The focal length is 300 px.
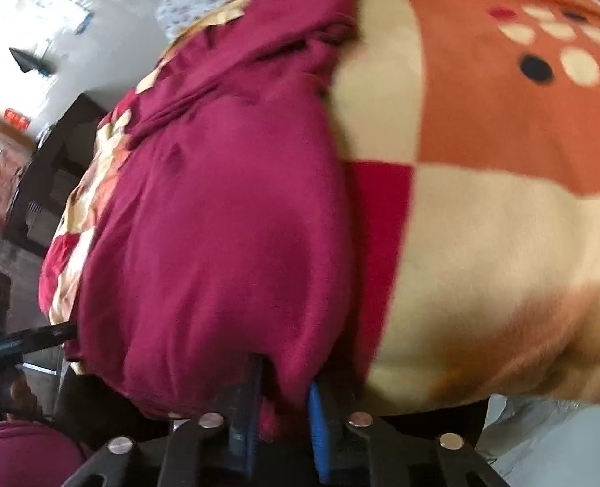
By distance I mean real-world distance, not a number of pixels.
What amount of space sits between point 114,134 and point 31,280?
7.103 ft

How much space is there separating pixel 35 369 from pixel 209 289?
2.560 metres

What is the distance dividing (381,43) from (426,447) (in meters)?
0.270

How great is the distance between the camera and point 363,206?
135 mm

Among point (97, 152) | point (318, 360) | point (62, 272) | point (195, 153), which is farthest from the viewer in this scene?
point (97, 152)

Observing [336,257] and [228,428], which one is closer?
[228,428]

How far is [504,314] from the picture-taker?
9.5 centimetres

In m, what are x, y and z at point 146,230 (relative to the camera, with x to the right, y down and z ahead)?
(-0.123, -0.014, 0.218)

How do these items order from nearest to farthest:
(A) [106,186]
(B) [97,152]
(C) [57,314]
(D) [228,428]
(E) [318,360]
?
1. (D) [228,428]
2. (E) [318,360]
3. (C) [57,314]
4. (A) [106,186]
5. (B) [97,152]

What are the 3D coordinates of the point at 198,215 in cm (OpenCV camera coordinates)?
(-6.0, -1.8, 17.2)

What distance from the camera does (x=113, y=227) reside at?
262 mm

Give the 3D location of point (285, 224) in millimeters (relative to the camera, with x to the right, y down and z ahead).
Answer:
(-6, -8, 125)

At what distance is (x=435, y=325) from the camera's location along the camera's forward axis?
4.14 inches

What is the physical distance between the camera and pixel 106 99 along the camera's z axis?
59.84 inches

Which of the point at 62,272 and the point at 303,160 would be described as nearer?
the point at 303,160

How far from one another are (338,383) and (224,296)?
2.35 inches

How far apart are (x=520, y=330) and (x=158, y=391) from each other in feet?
0.617

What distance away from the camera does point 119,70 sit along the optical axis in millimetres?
1347

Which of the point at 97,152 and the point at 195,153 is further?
the point at 97,152

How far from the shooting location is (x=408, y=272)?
0.382 feet

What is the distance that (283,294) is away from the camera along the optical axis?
113mm

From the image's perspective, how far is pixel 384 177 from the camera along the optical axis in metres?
0.138

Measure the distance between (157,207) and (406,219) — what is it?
192 millimetres
